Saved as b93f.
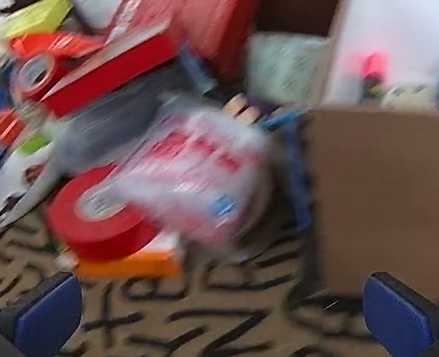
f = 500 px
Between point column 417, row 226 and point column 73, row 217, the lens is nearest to point column 417, row 226.
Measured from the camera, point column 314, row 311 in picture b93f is 26.0 centimeters away.
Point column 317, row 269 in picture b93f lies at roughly 28.3 centimeters from the camera.
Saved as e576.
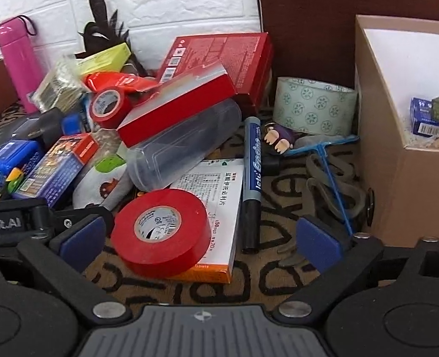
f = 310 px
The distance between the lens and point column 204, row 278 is 22.1 centimeters.
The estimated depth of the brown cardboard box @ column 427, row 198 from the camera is 13.0 centimeters.
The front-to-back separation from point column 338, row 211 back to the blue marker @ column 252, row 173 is 5.7 centimeters.
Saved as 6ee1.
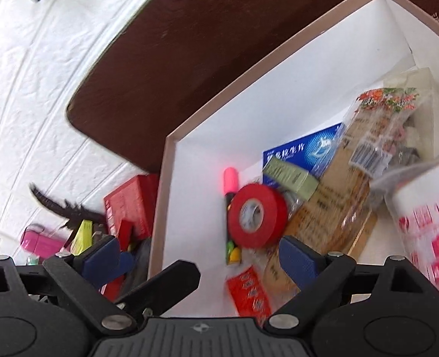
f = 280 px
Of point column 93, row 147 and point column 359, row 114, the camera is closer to point column 359, row 114.
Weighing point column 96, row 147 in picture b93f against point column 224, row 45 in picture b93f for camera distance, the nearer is point column 96, row 147 in picture b93f.
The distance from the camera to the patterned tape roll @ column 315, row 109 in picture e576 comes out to 29.7 centimeters.
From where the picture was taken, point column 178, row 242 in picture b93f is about 31.0 centimeters away.
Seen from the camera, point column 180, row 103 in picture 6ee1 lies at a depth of 34.8 centimeters.
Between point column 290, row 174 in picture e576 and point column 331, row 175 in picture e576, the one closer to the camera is point column 331, row 175 in picture e576.
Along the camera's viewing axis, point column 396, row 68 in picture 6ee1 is 25.7 centimeters out.
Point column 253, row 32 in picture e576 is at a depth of 37.1 centimeters.
